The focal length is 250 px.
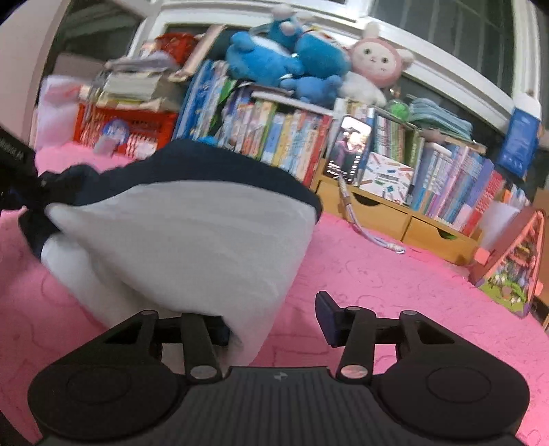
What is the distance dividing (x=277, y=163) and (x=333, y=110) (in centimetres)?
20.2

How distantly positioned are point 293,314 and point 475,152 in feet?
2.269

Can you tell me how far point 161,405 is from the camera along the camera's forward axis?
42 mm

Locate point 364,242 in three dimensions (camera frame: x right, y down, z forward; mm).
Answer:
(169, 14, 503)

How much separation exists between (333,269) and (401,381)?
291 millimetres

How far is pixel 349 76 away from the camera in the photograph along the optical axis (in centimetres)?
58.0

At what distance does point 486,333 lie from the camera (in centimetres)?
27.9

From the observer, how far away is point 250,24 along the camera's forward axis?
2.045 feet

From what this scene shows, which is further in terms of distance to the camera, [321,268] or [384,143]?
[384,143]

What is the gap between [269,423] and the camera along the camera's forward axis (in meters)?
0.041

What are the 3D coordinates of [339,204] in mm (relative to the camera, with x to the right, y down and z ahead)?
(136, -71, 583)

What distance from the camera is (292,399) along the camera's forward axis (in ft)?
0.157

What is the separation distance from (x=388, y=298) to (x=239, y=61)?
1.977ft

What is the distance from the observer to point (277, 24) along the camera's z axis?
49.2cm

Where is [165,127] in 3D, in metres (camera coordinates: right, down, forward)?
(-0.280, -0.266, 0.552)

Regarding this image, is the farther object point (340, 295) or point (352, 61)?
point (352, 61)

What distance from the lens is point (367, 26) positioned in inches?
21.86

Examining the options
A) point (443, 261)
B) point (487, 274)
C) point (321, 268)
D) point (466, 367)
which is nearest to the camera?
point (466, 367)

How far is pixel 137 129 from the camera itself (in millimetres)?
560

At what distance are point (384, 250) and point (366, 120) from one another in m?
0.337

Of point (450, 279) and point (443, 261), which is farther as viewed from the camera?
point (443, 261)

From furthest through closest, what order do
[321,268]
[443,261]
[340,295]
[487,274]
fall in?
[443,261] > [487,274] > [321,268] > [340,295]

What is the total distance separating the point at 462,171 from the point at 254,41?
0.628 metres
